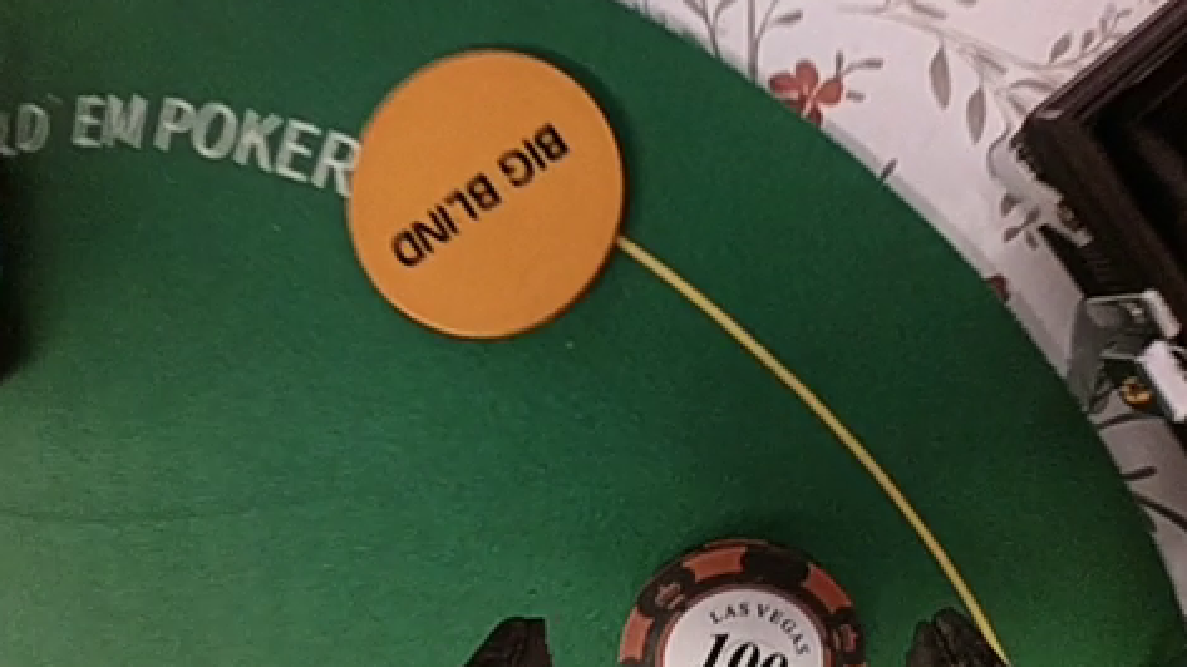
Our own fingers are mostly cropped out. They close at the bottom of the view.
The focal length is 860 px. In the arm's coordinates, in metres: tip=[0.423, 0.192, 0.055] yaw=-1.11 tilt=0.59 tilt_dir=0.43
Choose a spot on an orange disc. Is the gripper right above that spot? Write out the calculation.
Orange disc: pixel (490, 179)
Where the gripper would land: (726, 585)
Error right in the image ≈ -0.039 m
Error up in the image ≈ 0.066 m
Image right, in the arm's axes = (cos(yaw), sin(yaw)) = (cos(-1.11), sin(-1.11)) = (0.445, -0.896)
Image up, in the arm's axes = (-sin(yaw), cos(yaw)) = (0.896, 0.445)
Move = error right · image right + error up · image up = -0.039 · (0.445, -0.896) + 0.066 · (0.896, 0.445) = (0.042, 0.064) m
Target = tip + move = (0.423, 0.192) + (0.042, 0.064) = (0.465, 0.256) m
Length of the move = √(0.042² + 0.064²) = 0.077 m
Lined up (within 0.02 m)? 0.077 ≥ 0.02, so no
